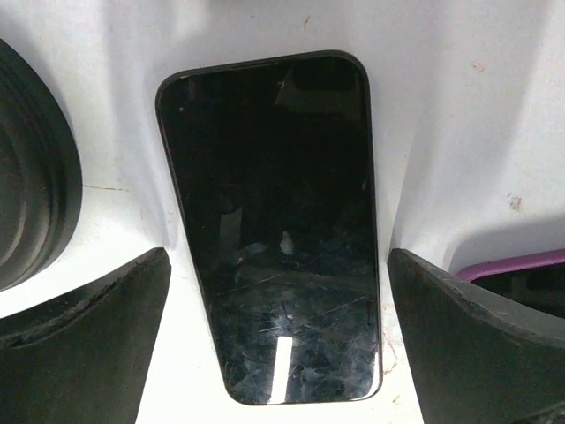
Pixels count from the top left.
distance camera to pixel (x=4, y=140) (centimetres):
12.9
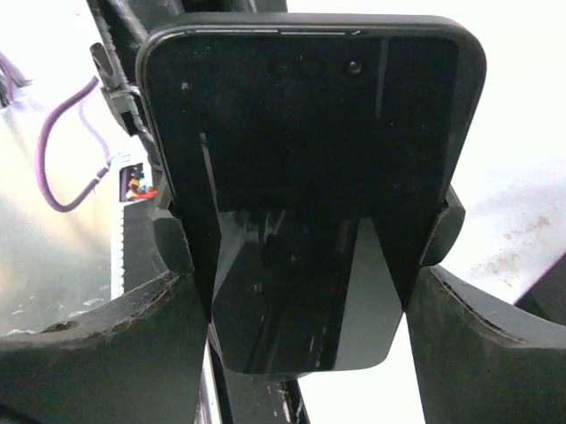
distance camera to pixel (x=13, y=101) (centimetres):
62.2
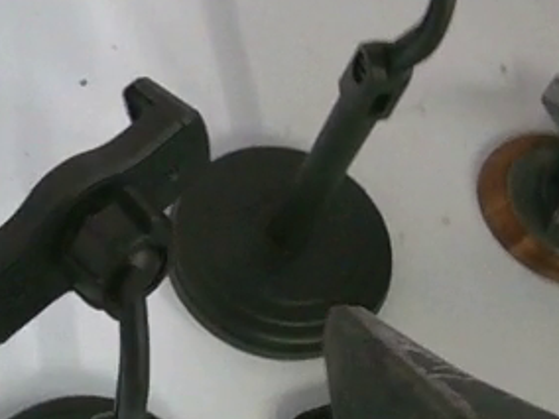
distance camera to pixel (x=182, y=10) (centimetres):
49.5
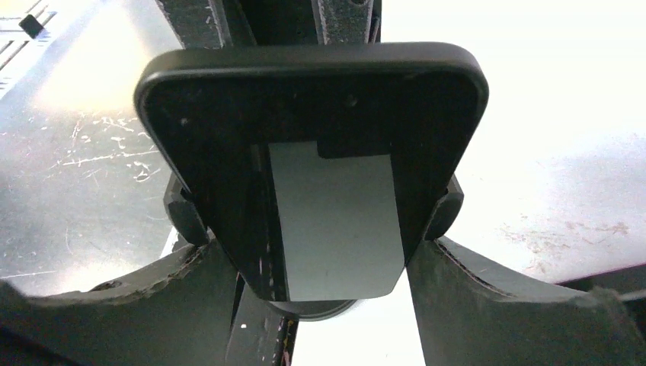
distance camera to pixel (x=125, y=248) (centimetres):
31.5
